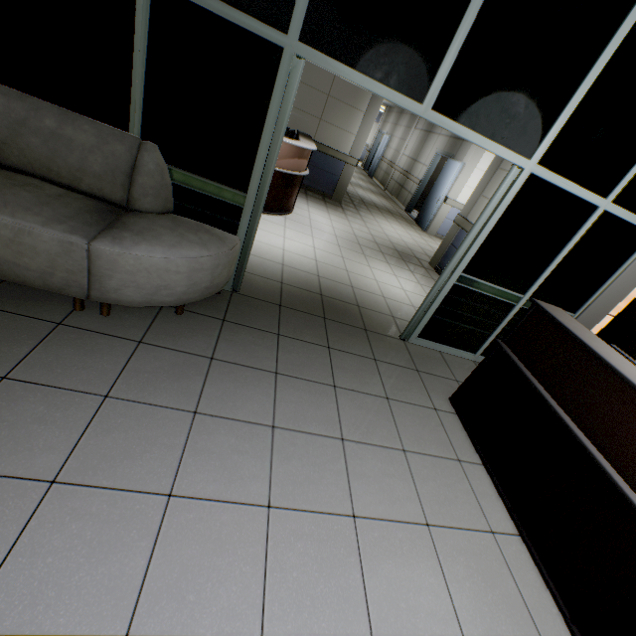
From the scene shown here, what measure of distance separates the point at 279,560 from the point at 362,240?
574 cm

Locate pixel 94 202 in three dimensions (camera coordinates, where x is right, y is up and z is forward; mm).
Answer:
(-1629, 845, 2322)

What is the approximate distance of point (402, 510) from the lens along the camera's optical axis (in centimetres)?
196

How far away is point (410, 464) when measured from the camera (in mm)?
2273

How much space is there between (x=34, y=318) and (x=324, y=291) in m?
2.73

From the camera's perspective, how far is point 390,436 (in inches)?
95.1

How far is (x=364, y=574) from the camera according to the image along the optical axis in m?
1.60

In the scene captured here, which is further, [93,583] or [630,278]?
[630,278]

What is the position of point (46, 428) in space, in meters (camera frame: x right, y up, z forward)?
(-1.36, -0.55, 1.59)

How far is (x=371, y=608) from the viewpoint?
4.90 ft

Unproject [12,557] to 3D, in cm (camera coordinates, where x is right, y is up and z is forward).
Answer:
(-115, -91, 120)

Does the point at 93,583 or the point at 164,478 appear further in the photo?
the point at 164,478

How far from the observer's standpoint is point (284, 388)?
7.92ft

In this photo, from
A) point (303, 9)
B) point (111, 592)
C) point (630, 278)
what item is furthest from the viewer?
point (630, 278)

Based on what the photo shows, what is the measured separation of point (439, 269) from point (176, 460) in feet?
19.9

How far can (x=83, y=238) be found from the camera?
6.48ft

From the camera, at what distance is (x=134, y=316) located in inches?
95.7

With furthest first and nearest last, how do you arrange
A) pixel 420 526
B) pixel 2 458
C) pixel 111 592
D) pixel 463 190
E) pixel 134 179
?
pixel 463 190 → pixel 134 179 → pixel 420 526 → pixel 2 458 → pixel 111 592

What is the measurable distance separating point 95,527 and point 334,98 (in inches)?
335

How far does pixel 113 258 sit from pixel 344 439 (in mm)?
1953

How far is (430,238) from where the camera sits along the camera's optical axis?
30.6 ft

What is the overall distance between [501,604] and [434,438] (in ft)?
3.39
